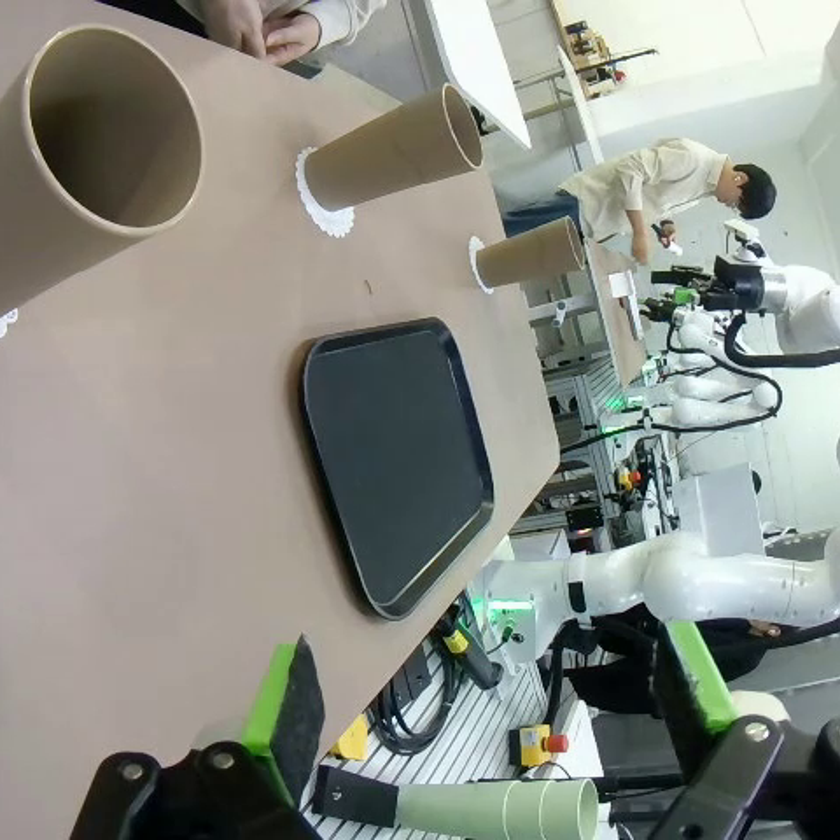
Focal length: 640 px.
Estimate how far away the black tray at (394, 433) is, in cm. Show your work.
Real size ≈ 26.0 cm
Edges: (366, 332), (435, 579)
Size in pixels = sqrt((435 - 366)^2 + (579 - 332)^2) = 256 px
Depth = focal length * real size / size in pixels = 640 * 26.0 / 256 = 65.0 cm
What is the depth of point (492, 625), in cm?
105.7
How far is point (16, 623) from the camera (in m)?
0.242
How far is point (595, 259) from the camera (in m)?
2.394
